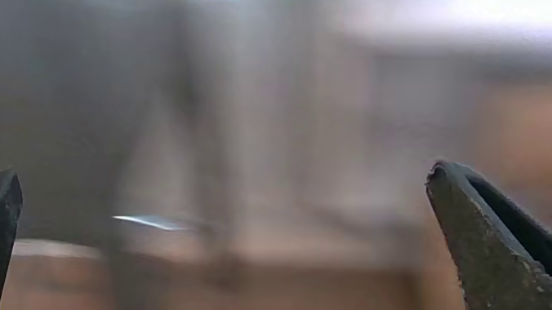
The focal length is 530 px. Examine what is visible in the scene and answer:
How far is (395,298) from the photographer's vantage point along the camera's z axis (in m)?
0.944

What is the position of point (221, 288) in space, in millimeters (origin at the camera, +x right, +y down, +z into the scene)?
(-102, 244, 943)

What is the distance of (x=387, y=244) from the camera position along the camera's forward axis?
3.438ft

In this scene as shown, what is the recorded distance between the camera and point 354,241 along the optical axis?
3.457 feet

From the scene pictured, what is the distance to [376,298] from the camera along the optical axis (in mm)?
942

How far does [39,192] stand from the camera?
12.84 inches

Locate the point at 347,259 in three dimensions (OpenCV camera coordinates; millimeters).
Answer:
(128, 199, 1012)

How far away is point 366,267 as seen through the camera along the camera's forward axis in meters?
0.999

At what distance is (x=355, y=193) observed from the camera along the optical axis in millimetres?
1002

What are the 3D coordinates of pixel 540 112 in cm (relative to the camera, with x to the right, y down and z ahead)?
(37.7, -5.8, 84.4)

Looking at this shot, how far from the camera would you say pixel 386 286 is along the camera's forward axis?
963 mm

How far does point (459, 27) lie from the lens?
30.90 inches

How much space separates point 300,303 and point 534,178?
16.73 inches
